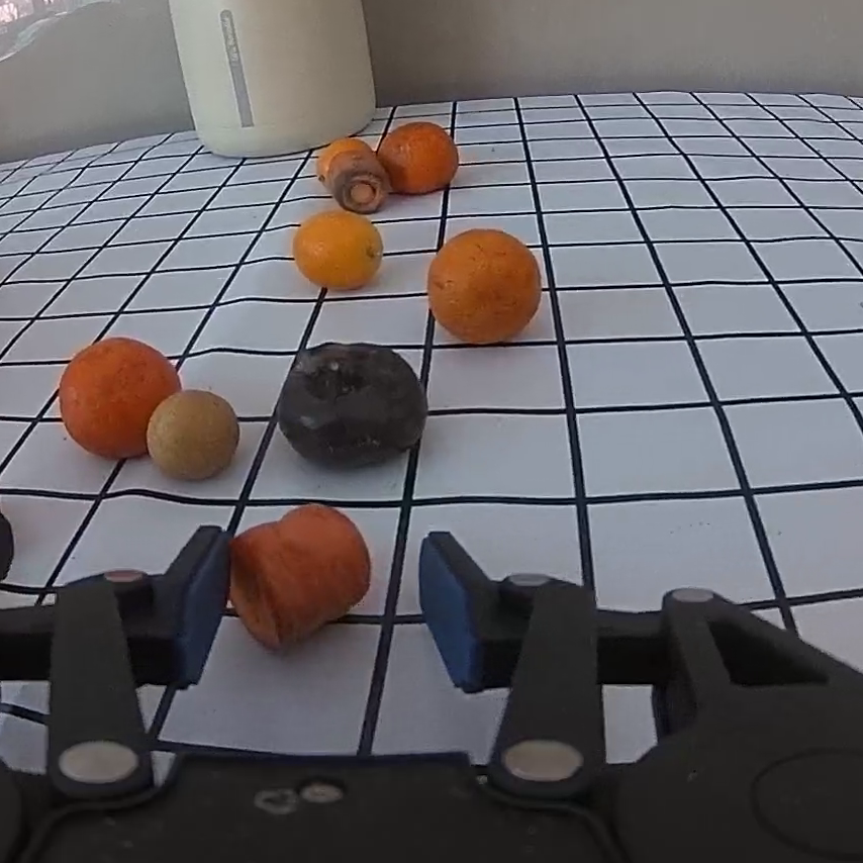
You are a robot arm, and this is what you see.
Measured side to side, is the small tan fruit at [192, 438] larger than 1.3 cm? True or false?
True
teleop here, will the dark purple fruit at [350, 405] fit between the pads at 7 cm open? True or false?
True
How far away does the dark purple fruit at [350, 405] sit from the point where this was shot? Report lengths in cm. No need to be exact. Use a full sentence.
The dark purple fruit at [350, 405] is at a depth of 21 cm.
Given the small tan fruit at [192, 438] and the cream thermos jug, return the one farther from the camera. Use a full sentence.
Between the cream thermos jug and the small tan fruit at [192, 438], the one that lies farther from the camera is the cream thermos jug.
